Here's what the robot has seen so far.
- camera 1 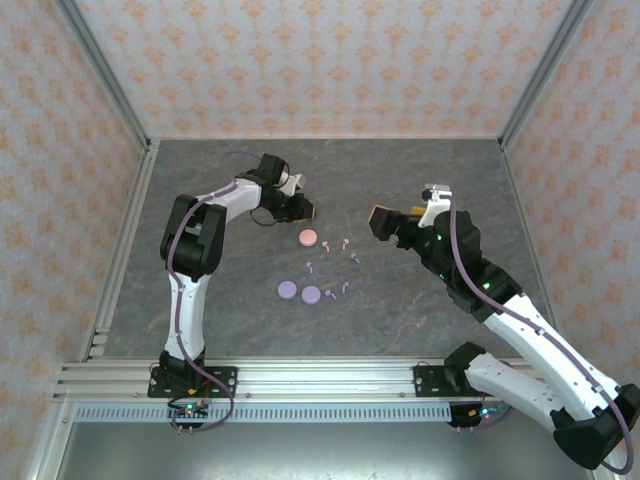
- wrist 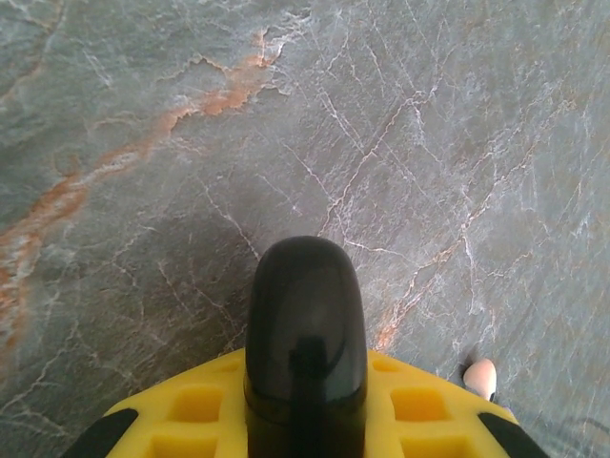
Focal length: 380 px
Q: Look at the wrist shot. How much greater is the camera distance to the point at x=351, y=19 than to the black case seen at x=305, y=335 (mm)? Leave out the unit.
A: 53
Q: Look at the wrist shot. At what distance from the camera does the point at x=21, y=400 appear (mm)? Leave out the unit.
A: 72
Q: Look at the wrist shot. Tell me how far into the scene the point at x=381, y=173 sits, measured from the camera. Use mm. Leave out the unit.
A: 126
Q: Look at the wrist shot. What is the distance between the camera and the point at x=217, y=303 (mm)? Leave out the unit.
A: 95
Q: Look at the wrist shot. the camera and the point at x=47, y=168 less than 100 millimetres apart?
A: Yes.
